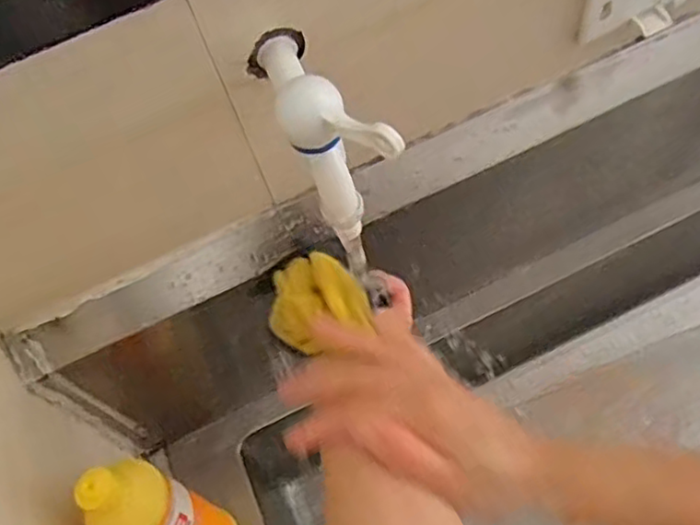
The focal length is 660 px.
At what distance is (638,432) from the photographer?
82.3 cm

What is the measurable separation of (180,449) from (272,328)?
0.319m

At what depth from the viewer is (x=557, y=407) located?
0.829 metres

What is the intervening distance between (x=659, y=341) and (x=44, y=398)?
731mm

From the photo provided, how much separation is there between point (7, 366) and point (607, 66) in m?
0.520

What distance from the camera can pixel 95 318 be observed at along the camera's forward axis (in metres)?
0.501

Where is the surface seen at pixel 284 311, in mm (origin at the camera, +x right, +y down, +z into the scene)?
(-43, 32, 428)

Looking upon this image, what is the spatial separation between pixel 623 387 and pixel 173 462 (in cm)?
56.2

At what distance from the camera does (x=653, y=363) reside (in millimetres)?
856

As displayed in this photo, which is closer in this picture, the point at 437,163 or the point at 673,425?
the point at 437,163

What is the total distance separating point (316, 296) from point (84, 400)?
0.257 m

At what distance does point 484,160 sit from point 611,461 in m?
0.257

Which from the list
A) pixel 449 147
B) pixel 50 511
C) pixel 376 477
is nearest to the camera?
pixel 376 477

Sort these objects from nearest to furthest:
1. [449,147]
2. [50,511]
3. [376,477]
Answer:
[376,477], [50,511], [449,147]

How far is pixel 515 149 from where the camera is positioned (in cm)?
52.6

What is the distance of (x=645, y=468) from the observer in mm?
350

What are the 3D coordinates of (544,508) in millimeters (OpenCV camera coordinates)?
(108, 136, 364)

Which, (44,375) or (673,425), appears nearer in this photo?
(44,375)

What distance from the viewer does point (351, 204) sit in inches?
13.73

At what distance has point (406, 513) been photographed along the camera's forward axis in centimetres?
32.6

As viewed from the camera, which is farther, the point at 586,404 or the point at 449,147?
the point at 586,404

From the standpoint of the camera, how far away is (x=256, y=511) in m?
0.649

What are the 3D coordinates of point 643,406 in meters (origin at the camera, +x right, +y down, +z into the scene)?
(0.374, 0.184, 0.837)
